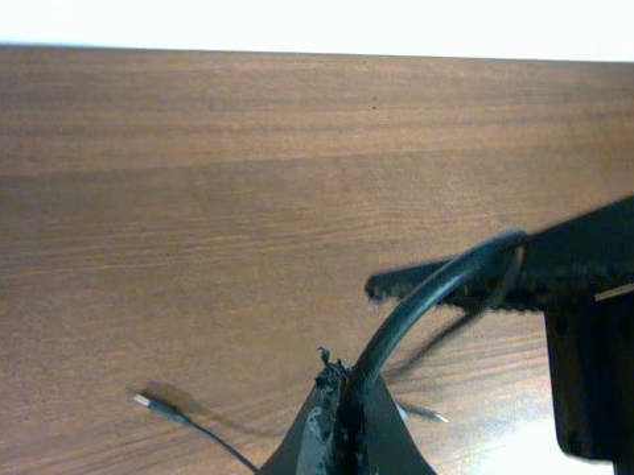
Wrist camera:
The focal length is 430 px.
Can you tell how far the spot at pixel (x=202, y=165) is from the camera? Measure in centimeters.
approx. 46.0 cm
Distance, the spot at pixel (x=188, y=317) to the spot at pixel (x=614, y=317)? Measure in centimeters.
approx. 35.3 cm
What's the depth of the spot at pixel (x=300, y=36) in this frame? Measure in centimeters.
approx. 51.5 cm
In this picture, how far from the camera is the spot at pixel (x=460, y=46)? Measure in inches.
approx. 22.6 in
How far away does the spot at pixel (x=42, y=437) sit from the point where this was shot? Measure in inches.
approx. 14.0 in
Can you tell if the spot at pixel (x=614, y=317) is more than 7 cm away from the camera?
yes
